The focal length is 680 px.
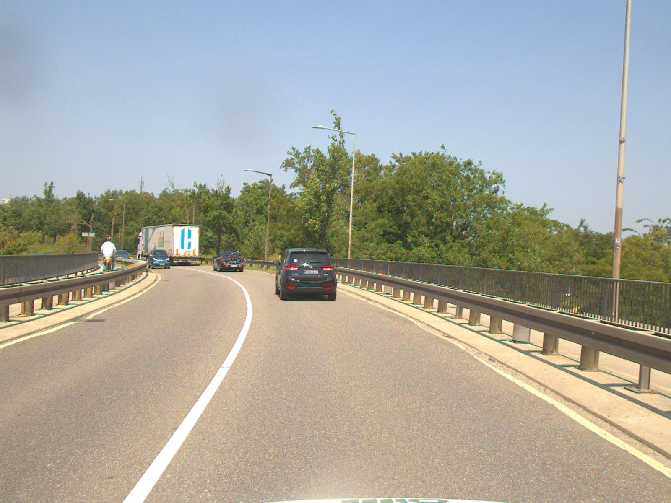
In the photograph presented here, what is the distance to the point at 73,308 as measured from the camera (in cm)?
1662

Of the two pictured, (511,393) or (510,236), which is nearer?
(511,393)

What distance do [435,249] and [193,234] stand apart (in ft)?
108

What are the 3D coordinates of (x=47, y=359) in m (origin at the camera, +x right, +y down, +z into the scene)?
(-4.02, 1.44, 9.63)

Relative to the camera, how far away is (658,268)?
45.7 metres

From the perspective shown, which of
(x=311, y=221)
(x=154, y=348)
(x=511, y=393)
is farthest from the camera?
(x=311, y=221)

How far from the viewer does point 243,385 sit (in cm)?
772

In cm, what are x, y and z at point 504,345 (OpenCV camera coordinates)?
(270, 142, 1070)

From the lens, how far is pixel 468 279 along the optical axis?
23.0m

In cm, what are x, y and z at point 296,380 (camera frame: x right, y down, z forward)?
(-46, 147, 813)

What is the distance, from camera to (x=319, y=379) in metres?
8.07

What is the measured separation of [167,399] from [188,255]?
6164 centimetres

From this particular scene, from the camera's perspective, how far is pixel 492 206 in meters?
45.3

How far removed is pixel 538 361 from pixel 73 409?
580 cm

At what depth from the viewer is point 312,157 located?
179 ft

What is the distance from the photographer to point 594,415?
6.33m

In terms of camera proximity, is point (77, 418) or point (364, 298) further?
point (364, 298)

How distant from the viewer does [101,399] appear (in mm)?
7122

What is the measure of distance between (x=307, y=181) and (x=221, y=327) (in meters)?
43.0

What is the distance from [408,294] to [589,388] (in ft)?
42.5

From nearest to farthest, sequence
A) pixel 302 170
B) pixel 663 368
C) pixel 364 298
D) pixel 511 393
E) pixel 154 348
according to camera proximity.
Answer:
1. pixel 663 368
2. pixel 511 393
3. pixel 154 348
4. pixel 364 298
5. pixel 302 170

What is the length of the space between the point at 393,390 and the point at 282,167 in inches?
1914

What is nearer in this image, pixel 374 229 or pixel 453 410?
pixel 453 410
